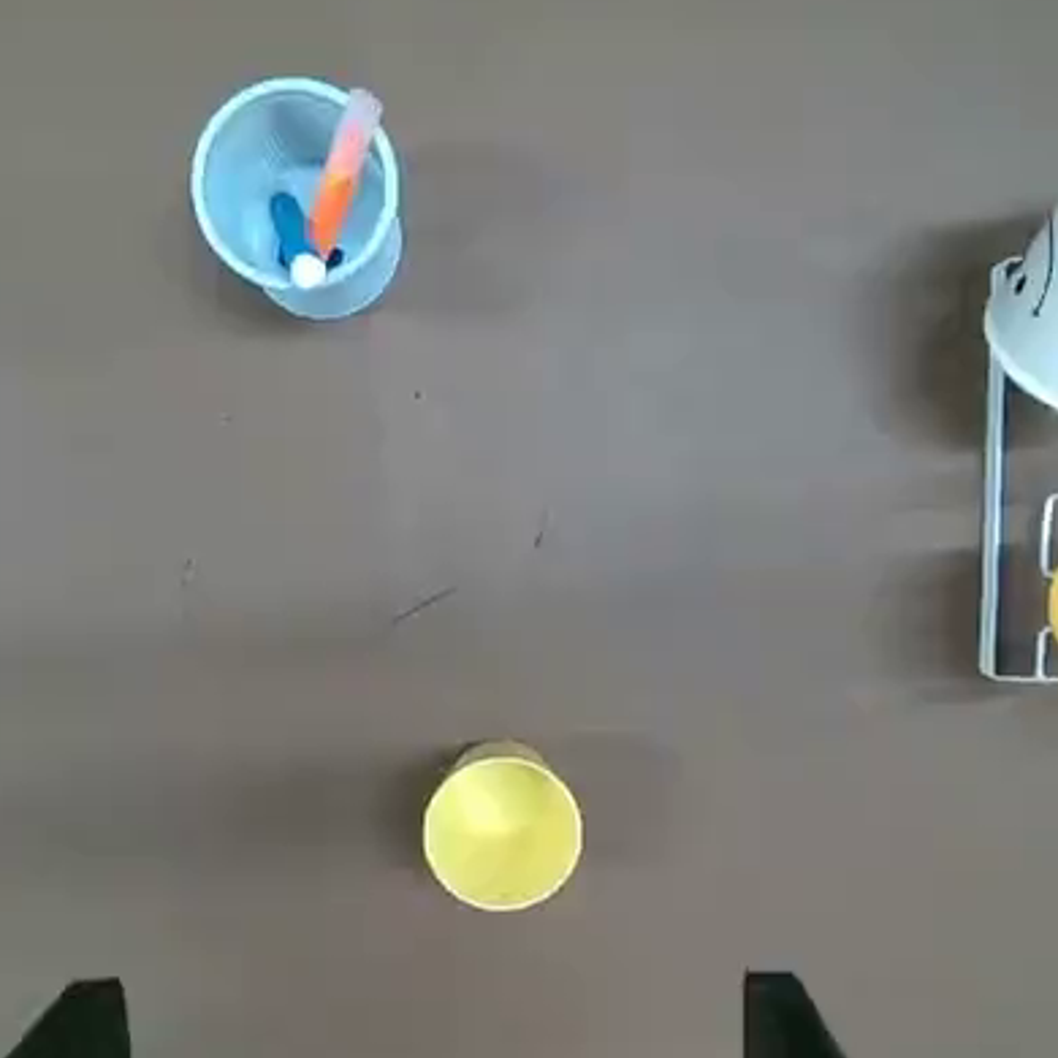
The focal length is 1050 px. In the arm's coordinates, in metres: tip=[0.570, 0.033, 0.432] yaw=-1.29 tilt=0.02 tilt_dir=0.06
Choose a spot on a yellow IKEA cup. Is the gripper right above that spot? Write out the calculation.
Yellow IKEA cup: at (500, 826)
Spot straight below the gripper: (486, 638)
Offset right in the picture ≈ 0.007 m
Offset up in the picture ≈ -0.090 m
Picture right, in the arm's axes = (cos(yaw), sin(yaw)) = (cos(-1.29), sin(-1.29)) = (0.277, -0.961)
Picture up, in the arm's axes = (-sin(yaw), cos(yaw)) = (0.961, 0.277)
Move = offset right × picture right + offset up × picture up = 0.007 × (0.277, -0.961) + (-0.090) × (0.961, 0.277) = (-0.085, -0.032) m
Goal = tip + move = (0.570, 0.033) + (-0.085, -0.032) = (0.485, 0.001) m
Length of the move = √((-0.085)² + (-0.032)²) = 0.091 m
Lined up (within 0.02 m)? 0.091 ≥ 0.02, so no
